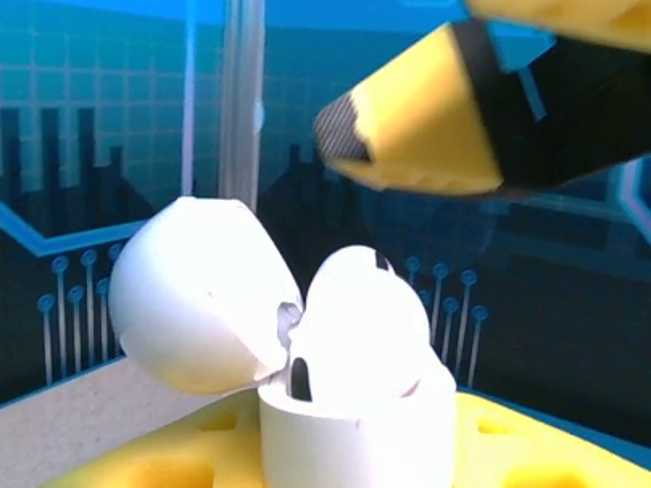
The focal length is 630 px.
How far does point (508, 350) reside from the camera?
0.72 metres

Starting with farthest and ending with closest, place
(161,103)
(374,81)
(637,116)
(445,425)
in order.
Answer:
(161,103)
(374,81)
(637,116)
(445,425)

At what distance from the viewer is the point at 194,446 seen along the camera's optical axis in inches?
2.88

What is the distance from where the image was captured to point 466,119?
0.651 ft

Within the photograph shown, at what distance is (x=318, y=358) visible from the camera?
6.4 cm

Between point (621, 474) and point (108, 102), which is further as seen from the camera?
point (108, 102)

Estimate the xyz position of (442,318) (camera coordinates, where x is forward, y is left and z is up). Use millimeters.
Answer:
(763, -142, -89)

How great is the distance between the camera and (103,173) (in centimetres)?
72.2

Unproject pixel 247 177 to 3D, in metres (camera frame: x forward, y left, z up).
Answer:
(0.871, 0.107, 0.092)

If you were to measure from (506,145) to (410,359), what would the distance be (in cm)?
15.2

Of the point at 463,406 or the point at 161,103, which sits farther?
the point at 161,103

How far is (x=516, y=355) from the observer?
718 millimetres

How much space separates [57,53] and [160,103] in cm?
14.6

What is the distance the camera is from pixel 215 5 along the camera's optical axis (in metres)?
0.80

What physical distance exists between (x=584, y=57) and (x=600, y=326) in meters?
0.54

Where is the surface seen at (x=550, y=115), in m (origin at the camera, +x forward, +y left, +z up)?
(0.200, -0.074, 0.042)

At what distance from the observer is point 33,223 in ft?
2.18

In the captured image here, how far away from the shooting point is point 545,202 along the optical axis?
2.180ft

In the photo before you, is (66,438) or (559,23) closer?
(559,23)

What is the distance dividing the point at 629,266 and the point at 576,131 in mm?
500

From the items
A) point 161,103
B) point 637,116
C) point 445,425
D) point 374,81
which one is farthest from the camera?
point 161,103

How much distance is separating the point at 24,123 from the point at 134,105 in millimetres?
136
